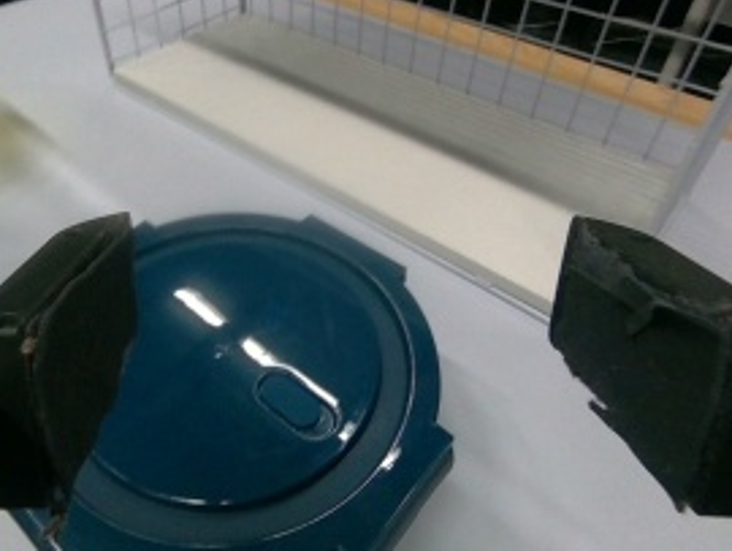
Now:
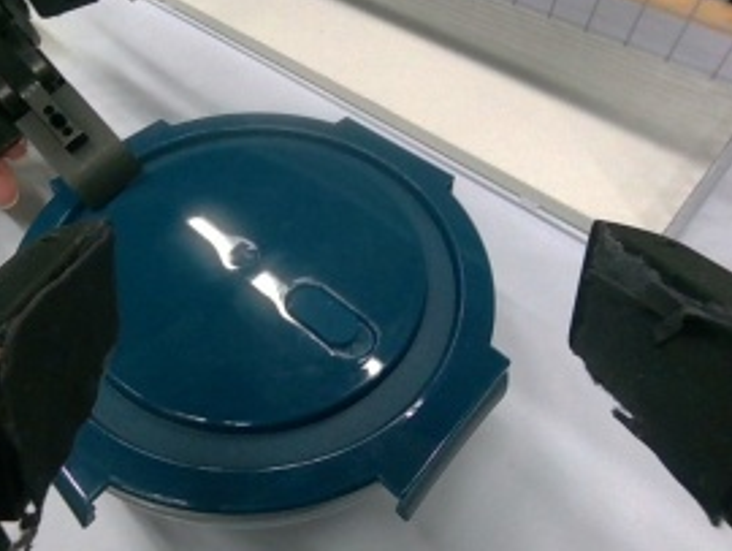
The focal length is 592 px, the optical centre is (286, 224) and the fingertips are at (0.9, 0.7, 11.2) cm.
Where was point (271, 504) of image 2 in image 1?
out of view
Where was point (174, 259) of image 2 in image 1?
[156, 343]
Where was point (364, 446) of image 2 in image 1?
[326, 519]
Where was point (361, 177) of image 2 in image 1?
[323, 271]
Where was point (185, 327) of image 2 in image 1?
[165, 415]
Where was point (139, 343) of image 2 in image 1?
[122, 423]
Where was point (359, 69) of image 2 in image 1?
[325, 158]
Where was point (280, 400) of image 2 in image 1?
[251, 479]
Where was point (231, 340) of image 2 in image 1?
[207, 426]
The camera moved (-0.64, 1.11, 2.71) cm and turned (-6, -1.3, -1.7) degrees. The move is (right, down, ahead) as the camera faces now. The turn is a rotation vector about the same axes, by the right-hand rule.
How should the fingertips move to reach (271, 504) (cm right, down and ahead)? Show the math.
In image 1: out of view, so can't triangulate
Depth: about 13.7 cm
Right of the camera = (x - centre x) * depth / focal length = (271 - 286) * 13.7 / 592 = -0.3 cm
Down from the camera = (y - centre y) * depth / focal length = (504 - 224) * 13.7 / 592 = 6.5 cm
Offset = (right, down, depth) - fingertips = (-0.3, 6.5, 13.7) - (0.9, 0.7, 11.2) = (-1.2, 5.8, 2.5) cm
Would the fingertips close on that exact spot? no
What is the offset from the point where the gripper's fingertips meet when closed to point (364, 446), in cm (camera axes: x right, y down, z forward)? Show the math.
In image 1: (326, 519)
Lens distortion: small
Without the rotation = (326, 519) rotated by (6, 1.3, 1.7) degrees = (330, 447)
Disparity in x = 330 - 364 = -34 px
Pixels from centre = 330 - 286 = 44 px
Depth = (focal length * move right - pixels from centre * move ahead) / disparity = (592 * (-0.64) - 44 * 2.71) / (-34) = (-378.88 - 119.24) / (-34) = -498.12 / (-34) = 14.7 cm
Right of the camera = (x - centre x) * depth / focal length = (364 - 286) * 14.7 / 592 = 1.9 cm
Down from the camera = (y - centre y) * depth / focal length = (446 - 224) * 14.7 / 592 = 5.5 cm
Offset = (right, down, depth) - fingertips = (1.9, 5.5, 14.7) - (0.9, 0.7, 11.2) = (1.0, 4.8, 3.5) cm
Would the fingertips close on that exact spot? no
